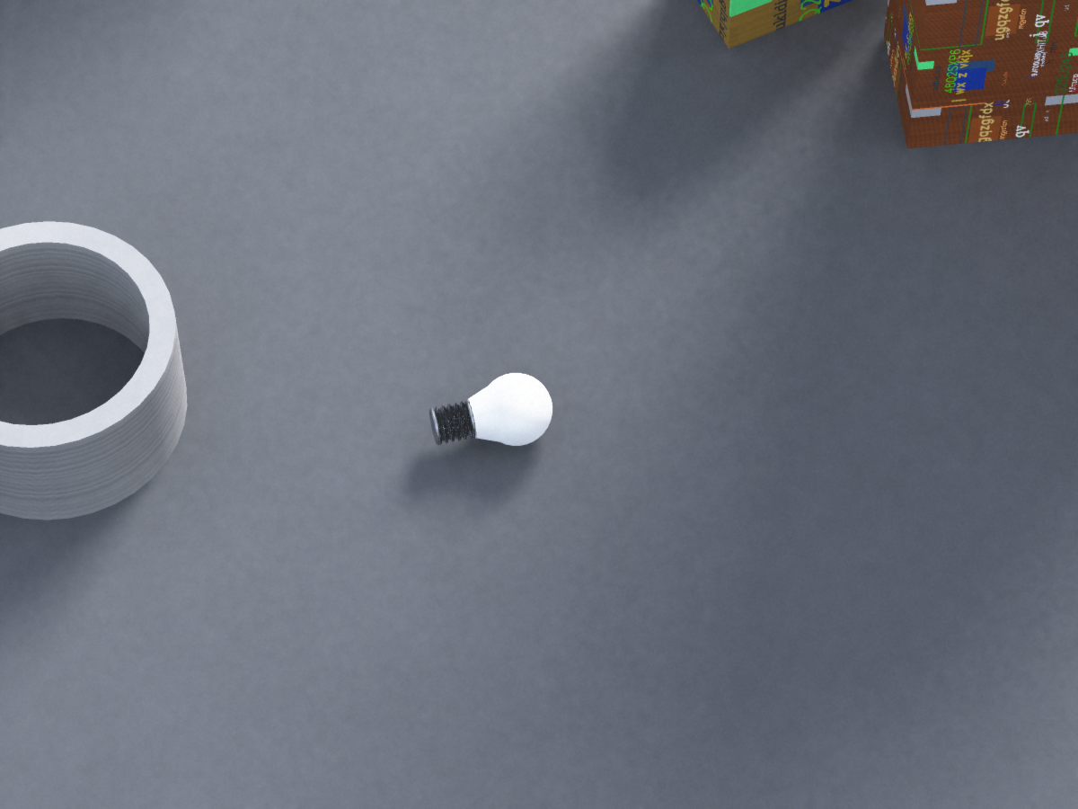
- How far away from the viewer does the bulb at column 497, row 413 sit? Answer in a sentence.
- The distance between the camera and the bulb at column 497, row 413 comes out to 1.29 m.
- Find the distance between the point at column 799, row 15 and the camera. Answer in a sentence.
- The distance between the camera and the point at column 799, row 15 comes out to 1.40 m.
- How far does the camera sit from the point at column 1057, row 65? Answer in a sentence.
- The point at column 1057, row 65 is at a depth of 1.34 m.
